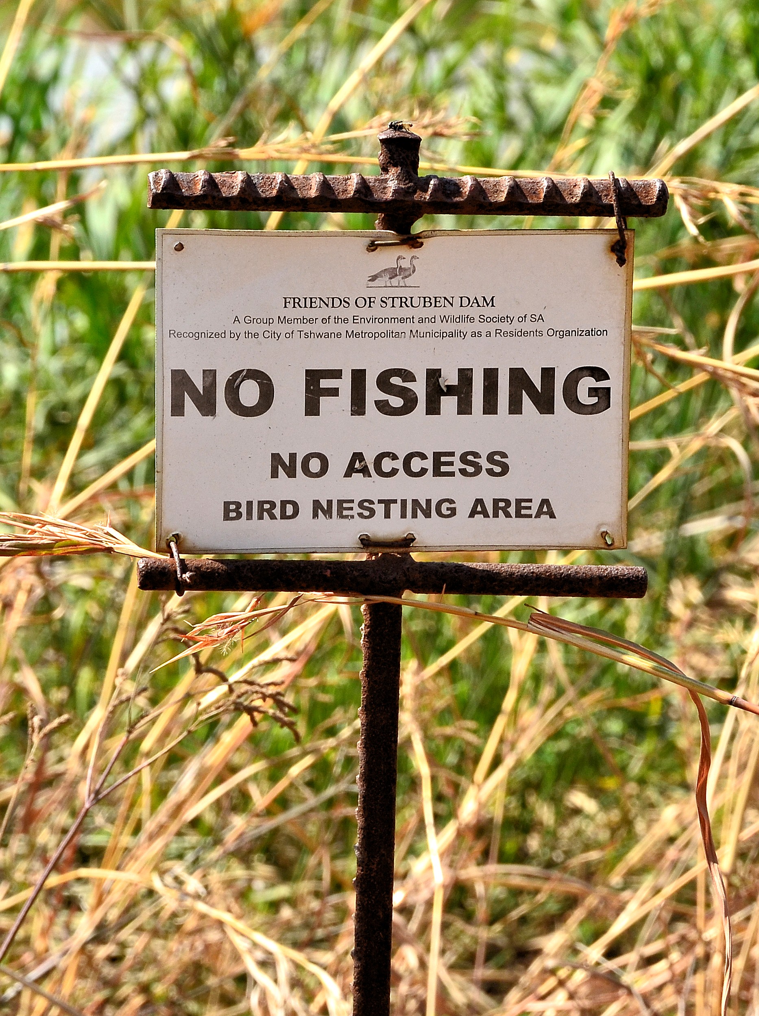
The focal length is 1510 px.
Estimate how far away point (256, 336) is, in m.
0.96
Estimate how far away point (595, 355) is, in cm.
97.4
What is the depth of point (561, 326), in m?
0.97
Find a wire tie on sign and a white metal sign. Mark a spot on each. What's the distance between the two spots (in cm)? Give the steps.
Wire tie on sign: at (620, 223), depth ≈ 95.8 cm
White metal sign: at (392, 392), depth ≈ 97.0 cm
Gap across the image ≈ 17.9 cm
Depth gap = 97.0 − 95.8 = 1.2 cm
Distance = √(gap across the image² + depth gap²) = √(17.9² + 1.2²) = 17.9 cm
